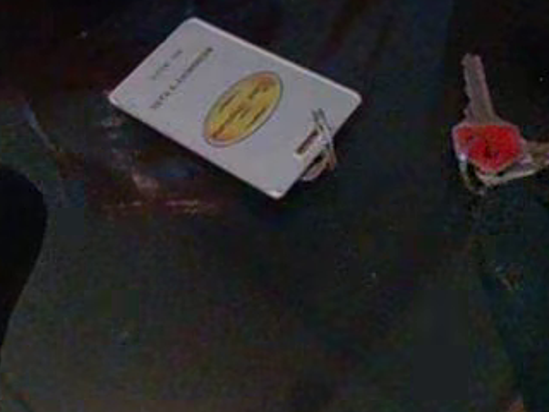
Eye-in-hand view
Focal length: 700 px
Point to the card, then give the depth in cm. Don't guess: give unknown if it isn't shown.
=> x=235, y=107, 25.7 cm
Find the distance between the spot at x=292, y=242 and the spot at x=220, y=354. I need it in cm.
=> About 4.4 cm.
